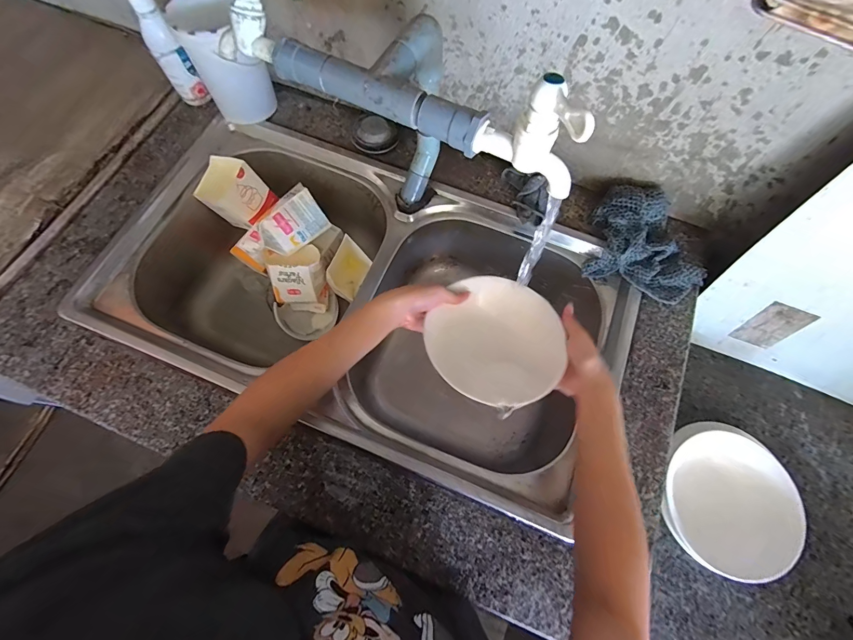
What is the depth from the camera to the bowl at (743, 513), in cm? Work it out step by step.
Edge pixels: (735, 427), (735, 581)
Real size parallel to the image plane ≈ 21.7 cm
Size in the image = 581 - 427 = 154 px
Focal length ≈ 370 px
Depth = focal length × real size / size in the image = 370 × 21.7 / 154 = 52.1 cm
